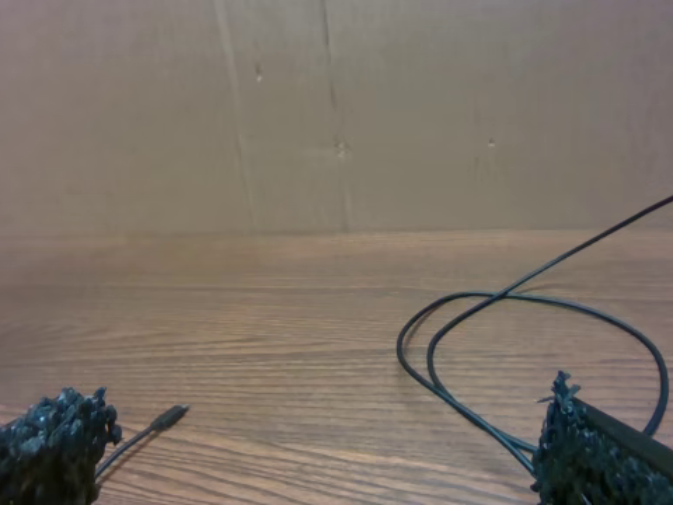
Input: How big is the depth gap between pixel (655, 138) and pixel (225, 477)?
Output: roughly 21.3 centimetres
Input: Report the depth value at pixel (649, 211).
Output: roughly 54.6 centimetres
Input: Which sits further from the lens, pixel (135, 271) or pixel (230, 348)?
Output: pixel (135, 271)
